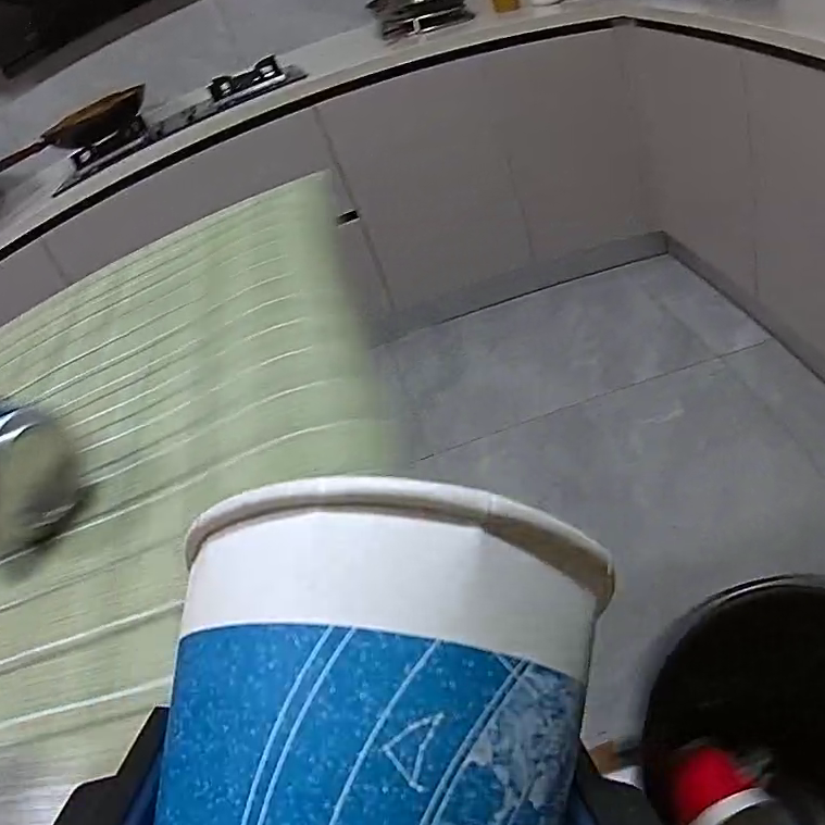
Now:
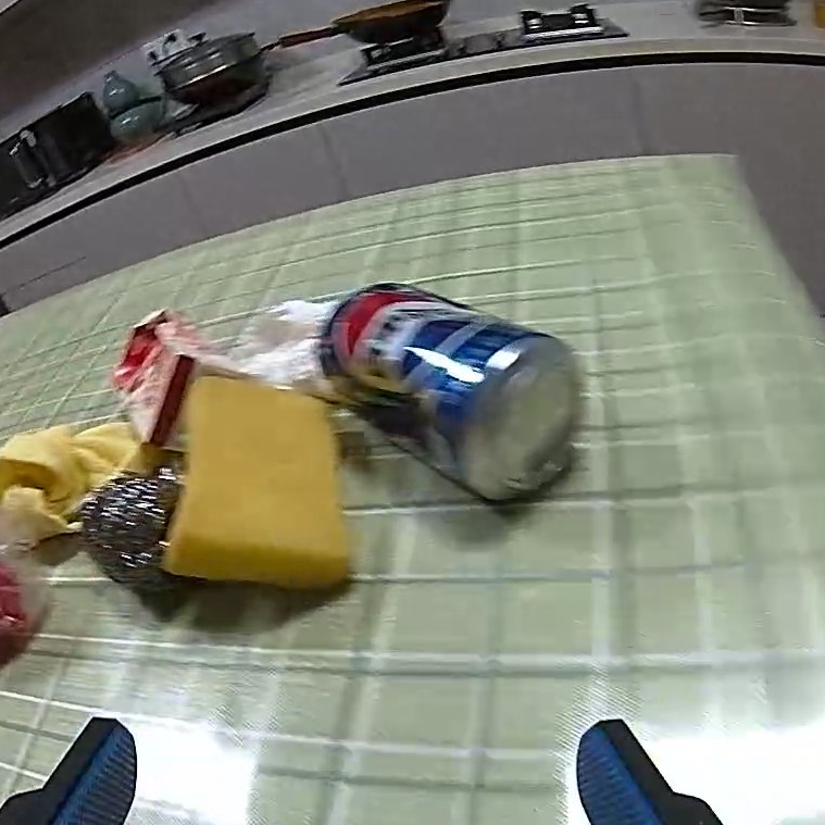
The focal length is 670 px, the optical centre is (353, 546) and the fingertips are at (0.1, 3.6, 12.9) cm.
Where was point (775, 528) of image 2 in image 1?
[224, 492]
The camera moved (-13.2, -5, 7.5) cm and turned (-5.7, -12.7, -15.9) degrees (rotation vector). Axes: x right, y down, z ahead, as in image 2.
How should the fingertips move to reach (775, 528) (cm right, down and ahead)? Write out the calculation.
Same point in image 1: (224, 492)
Lens distortion: too large to triangulate
Estimated depth: about 20.6 cm
Right of the camera: about 15.1 cm
Down from the camera: about -0.6 cm
From the fingertips = (right, down, depth) - fingertips = (15.1, -0.6, 20.6) - (0.1, 3.6, 12.9) = (15.0, -4.2, 7.7) cm
Would closing now pinch that exact spot? no
